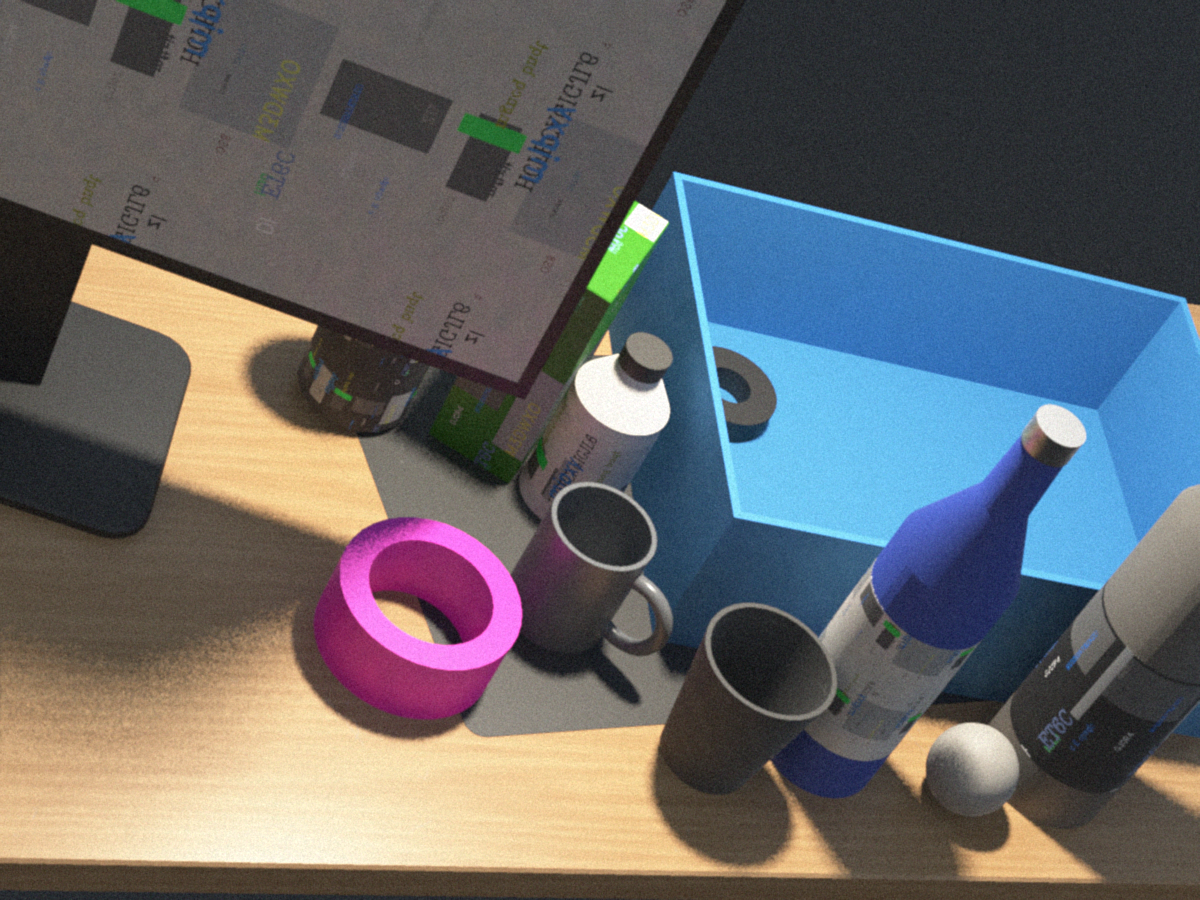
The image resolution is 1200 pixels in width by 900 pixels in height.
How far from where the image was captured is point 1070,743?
5.279 feet

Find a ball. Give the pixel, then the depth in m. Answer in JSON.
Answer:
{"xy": [972, 769], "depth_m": 1.595}

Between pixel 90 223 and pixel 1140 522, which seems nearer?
pixel 90 223

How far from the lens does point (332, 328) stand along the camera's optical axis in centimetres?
149.4

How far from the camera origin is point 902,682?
1520 millimetres

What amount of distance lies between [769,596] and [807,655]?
6.7cm

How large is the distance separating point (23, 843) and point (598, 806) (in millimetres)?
338

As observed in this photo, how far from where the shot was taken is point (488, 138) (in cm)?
139.2

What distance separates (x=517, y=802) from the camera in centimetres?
150.3

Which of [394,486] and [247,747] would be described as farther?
[394,486]

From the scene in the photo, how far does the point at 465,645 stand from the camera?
1500 millimetres

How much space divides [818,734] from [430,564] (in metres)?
0.250

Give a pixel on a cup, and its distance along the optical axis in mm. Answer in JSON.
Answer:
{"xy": [763, 672], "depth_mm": 1573}

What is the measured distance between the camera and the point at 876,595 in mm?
1506

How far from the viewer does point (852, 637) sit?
1526mm

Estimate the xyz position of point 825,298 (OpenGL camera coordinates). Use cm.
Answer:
(15.7, 10.5, -184.4)

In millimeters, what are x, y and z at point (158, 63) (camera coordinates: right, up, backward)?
(-229, 200, -1376)

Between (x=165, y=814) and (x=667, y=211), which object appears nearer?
(x=165, y=814)

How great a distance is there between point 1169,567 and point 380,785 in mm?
466
